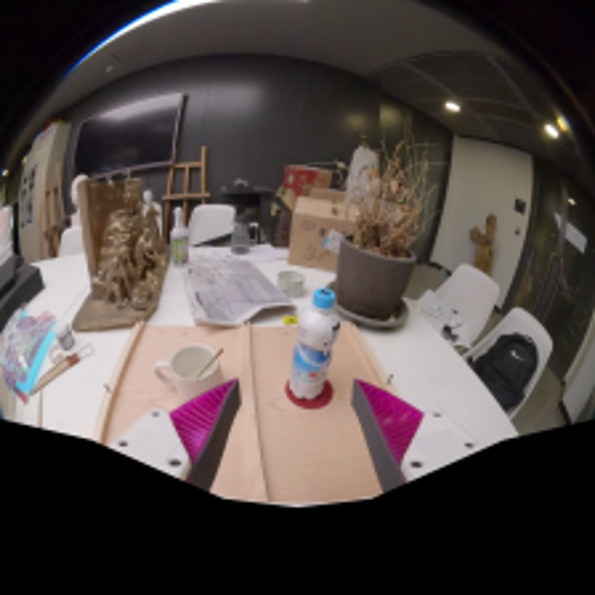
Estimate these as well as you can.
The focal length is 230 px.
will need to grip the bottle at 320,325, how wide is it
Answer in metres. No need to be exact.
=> 0.05 m
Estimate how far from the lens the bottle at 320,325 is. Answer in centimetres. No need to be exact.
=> 32 cm
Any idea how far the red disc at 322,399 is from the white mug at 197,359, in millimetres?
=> 238 mm
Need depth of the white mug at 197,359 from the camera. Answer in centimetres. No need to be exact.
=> 38 cm
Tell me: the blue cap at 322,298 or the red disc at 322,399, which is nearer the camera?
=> The blue cap
